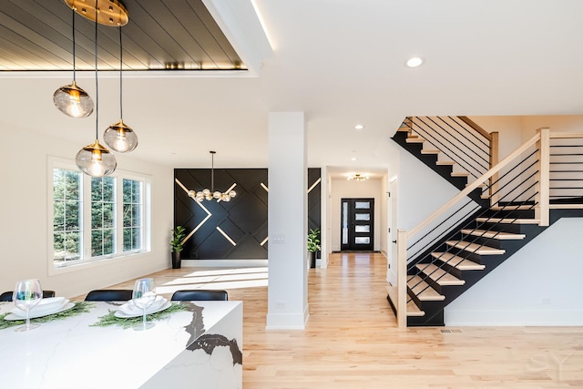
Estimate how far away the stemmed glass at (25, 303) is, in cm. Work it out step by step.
Edge pixels: (25, 280), (32, 329)
Real span ≈ 26.7 cm
Apparent span = √((32 - 25)² + (329 - 280)²) = 49 px
Focal length ≈ 310 px
Distance from the camera = focal length · real span / apparent span = 310 · 26.7 / 49 = 168.9 cm
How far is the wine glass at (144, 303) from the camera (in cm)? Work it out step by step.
Edge pixels: (144, 278), (144, 330)
Real span ≈ 30.4 cm
Apparent span = 330 - 278 = 52 px
Distance from the camera = focal length · real span / apparent span = 310 · 30.4 / 52 = 181.2 cm
